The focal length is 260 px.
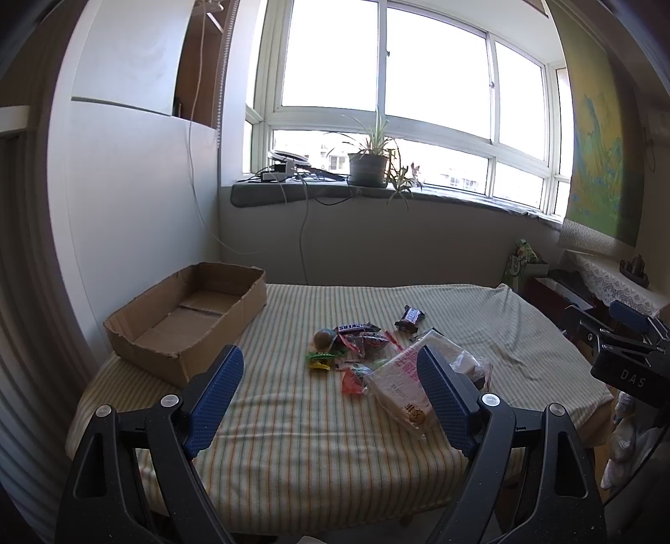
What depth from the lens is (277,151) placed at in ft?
4.12

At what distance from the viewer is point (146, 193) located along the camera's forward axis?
387 millimetres

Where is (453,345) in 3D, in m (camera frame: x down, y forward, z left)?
(0.080, 0.274, -0.146)

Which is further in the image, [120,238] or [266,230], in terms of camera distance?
[266,230]

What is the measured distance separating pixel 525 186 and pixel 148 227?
93.11 inches

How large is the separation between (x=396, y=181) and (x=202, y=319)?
24.32 inches

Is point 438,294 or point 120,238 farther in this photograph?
point 438,294

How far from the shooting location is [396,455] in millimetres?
201

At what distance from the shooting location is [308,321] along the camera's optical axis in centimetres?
42.5

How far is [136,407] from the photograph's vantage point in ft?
0.69

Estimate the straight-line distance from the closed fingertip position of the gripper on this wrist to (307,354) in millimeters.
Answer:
232

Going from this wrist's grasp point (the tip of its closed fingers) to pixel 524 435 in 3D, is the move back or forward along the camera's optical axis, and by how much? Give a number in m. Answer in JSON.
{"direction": "back", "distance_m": 0.078}

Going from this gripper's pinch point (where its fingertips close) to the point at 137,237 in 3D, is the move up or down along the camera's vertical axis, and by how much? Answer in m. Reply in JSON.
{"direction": "up", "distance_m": 0.111}

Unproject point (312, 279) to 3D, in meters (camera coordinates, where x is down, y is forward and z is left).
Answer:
(0.006, 0.906, 0.063)

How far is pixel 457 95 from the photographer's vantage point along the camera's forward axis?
1.30m

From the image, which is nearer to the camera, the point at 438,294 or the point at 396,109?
the point at 438,294

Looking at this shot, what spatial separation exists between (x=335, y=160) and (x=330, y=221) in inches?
32.85

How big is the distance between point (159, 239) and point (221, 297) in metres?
0.20

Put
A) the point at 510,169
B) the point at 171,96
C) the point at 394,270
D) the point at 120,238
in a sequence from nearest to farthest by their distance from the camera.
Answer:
the point at 120,238, the point at 171,96, the point at 394,270, the point at 510,169

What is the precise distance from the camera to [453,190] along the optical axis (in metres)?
1.46

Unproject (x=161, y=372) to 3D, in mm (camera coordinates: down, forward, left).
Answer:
(114, 247, 204)

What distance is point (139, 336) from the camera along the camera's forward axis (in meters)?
0.32

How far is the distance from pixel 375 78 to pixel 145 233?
1.59 meters

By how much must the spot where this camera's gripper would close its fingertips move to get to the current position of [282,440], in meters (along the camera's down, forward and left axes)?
(0.127, 0.086, 0.047)

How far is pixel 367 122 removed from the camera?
1362 mm

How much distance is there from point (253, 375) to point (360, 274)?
2.157 ft

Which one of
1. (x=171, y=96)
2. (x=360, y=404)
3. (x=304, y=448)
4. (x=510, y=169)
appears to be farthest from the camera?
(x=510, y=169)
